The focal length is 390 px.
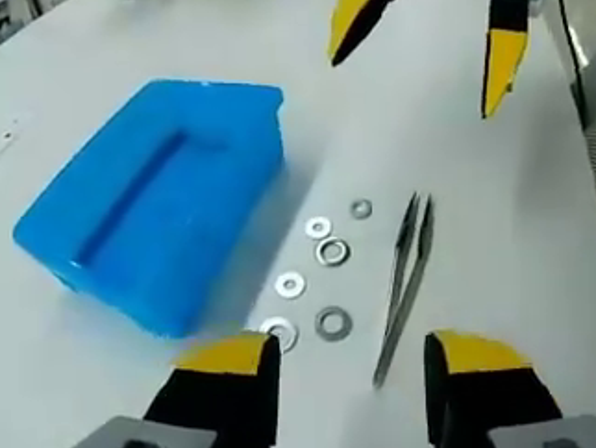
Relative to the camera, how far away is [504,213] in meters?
0.217

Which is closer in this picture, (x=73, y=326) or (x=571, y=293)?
(x=571, y=293)

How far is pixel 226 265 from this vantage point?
0.744ft

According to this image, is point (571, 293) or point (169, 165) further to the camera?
point (169, 165)

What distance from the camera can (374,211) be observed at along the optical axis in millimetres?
236

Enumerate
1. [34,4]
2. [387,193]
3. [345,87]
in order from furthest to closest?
[34,4]
[345,87]
[387,193]

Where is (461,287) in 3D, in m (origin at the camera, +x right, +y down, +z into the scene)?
(0.085, 0.036, 0.193)

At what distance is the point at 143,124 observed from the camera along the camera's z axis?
279 mm

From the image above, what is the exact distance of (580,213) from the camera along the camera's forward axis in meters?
0.204

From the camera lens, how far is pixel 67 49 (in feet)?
1.786

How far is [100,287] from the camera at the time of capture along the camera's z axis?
0.164 meters

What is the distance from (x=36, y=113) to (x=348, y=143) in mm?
399

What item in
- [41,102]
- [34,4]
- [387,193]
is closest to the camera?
[387,193]

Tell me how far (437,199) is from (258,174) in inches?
4.48

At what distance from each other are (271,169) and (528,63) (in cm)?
28.4

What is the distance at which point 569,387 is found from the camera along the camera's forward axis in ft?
0.473

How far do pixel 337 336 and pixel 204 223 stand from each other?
0.285 feet

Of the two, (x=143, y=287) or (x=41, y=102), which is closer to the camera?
(x=143, y=287)

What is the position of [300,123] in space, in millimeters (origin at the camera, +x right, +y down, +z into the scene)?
(2, -80, 305)

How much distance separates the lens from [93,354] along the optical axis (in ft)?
0.647

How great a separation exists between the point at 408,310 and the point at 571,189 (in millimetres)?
144

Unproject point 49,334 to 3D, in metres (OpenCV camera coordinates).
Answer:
(-0.160, 0.076, 0.208)
